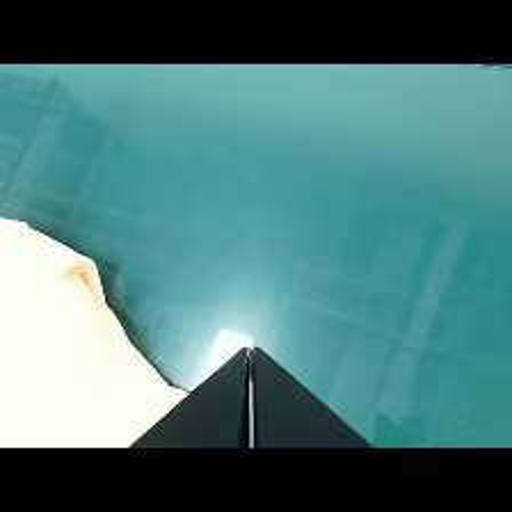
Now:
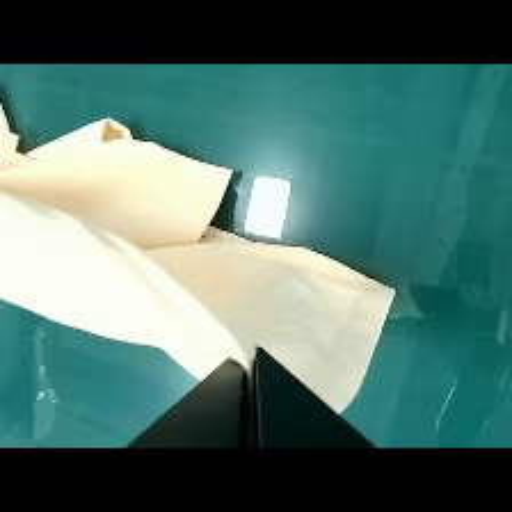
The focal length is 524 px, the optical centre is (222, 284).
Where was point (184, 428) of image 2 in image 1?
on the gripper
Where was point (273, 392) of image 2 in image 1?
on the gripper
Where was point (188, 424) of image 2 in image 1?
on the gripper
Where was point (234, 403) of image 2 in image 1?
on the gripper
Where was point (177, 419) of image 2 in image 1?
on the gripper
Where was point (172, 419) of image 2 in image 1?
on the gripper
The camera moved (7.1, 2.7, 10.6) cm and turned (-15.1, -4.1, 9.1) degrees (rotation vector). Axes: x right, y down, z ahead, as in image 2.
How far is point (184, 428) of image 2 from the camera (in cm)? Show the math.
Match in image 1: it moves with the camera, so can't triangulate
Estimated depth ≈ 11.1 cm
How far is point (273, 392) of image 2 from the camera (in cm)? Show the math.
Match in image 1: it moves with the camera, so can't triangulate
Estimated depth ≈ 13.4 cm
